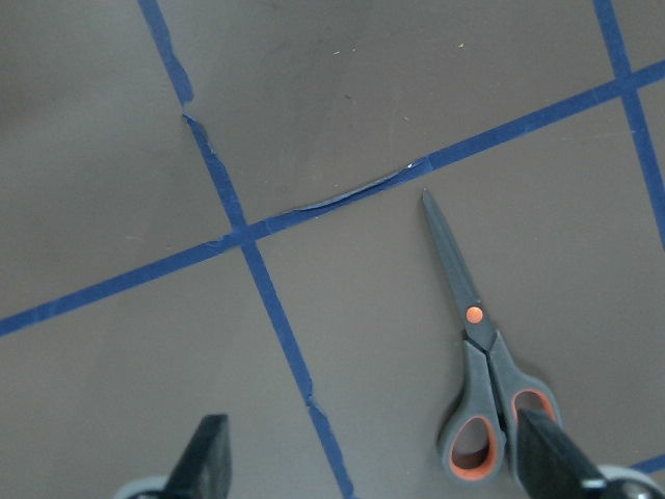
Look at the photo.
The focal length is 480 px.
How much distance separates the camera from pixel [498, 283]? 11.7 in.
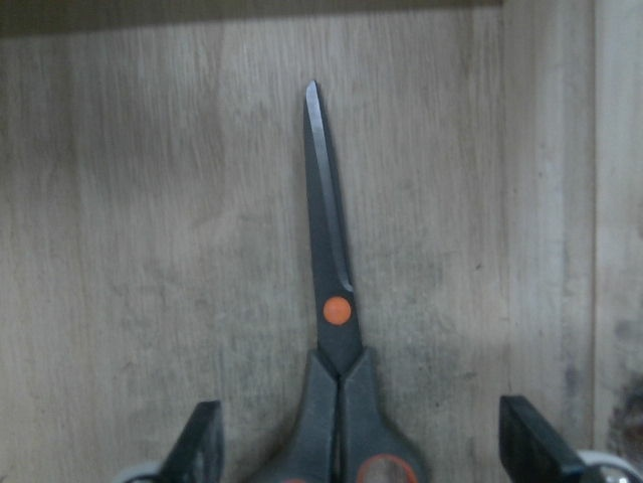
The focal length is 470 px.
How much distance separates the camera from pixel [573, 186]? 5.4 in.
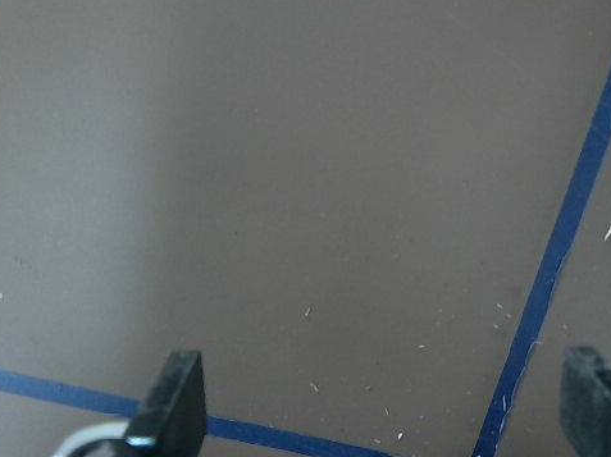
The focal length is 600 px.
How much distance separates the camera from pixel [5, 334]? 10.1 in.
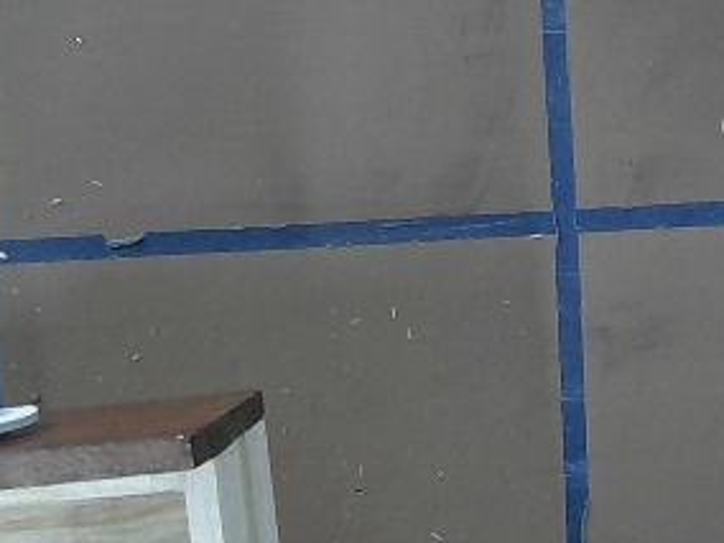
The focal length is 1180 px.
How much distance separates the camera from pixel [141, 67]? 19.6 in.
